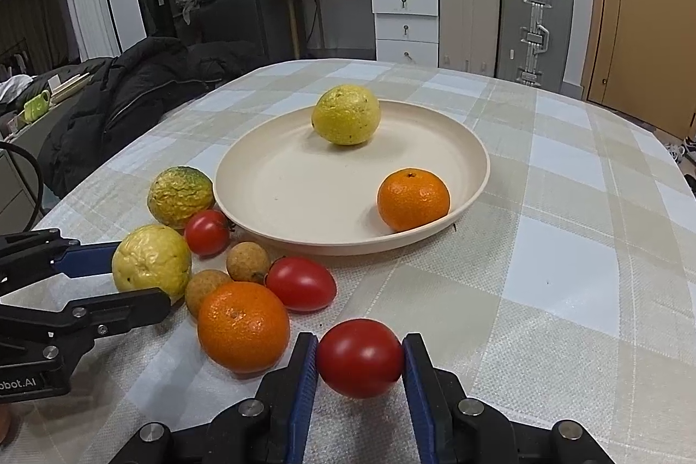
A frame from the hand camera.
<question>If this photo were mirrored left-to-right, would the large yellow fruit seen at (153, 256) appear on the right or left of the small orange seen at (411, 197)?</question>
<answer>Right</answer>
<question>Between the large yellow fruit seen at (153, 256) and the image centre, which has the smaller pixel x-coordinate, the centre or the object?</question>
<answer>The object</answer>
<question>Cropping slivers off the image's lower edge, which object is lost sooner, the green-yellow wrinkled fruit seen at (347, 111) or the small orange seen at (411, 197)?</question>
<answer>The small orange</answer>
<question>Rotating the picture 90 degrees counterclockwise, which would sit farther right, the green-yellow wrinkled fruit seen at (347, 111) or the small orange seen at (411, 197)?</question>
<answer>The small orange</answer>
